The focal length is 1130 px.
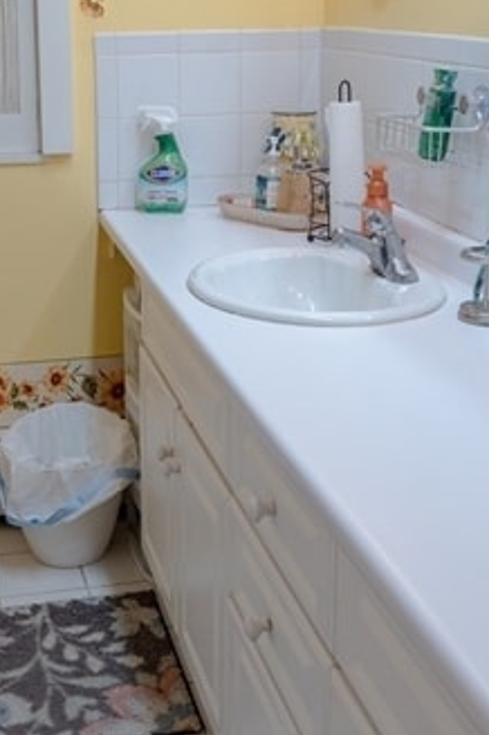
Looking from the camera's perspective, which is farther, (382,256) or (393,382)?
(382,256)

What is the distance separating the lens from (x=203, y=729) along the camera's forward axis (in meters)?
2.14

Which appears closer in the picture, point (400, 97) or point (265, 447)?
point (265, 447)

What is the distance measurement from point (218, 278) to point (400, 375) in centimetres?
60

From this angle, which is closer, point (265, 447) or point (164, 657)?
point (265, 447)

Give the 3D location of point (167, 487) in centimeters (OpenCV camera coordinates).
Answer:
(-15, 23, 220)

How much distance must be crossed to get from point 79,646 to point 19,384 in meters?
0.71

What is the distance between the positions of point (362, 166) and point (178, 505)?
32.4 inches

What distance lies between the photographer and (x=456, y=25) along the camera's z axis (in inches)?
82.4

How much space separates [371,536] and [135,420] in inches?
61.5

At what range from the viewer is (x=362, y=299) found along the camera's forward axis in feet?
6.94

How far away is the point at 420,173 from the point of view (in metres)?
2.27

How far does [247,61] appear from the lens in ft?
8.78

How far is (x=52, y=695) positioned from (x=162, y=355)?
686 millimetres

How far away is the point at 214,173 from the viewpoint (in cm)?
273

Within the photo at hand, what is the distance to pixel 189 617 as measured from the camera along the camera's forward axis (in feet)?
6.83

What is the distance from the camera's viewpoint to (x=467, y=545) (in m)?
1.11

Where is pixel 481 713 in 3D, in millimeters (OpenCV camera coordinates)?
(172, 253, 890)

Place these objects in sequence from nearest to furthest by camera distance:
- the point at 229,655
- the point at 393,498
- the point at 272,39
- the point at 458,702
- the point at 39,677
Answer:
the point at 458,702 < the point at 393,498 < the point at 229,655 < the point at 39,677 < the point at 272,39

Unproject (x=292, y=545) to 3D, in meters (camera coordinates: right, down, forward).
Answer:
(0.06, 0.21, 1.41)

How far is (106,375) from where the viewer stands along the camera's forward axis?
2850mm

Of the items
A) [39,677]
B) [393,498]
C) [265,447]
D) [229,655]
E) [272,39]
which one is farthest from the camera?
[272,39]

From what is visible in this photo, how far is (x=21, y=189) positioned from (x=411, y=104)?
0.95 metres
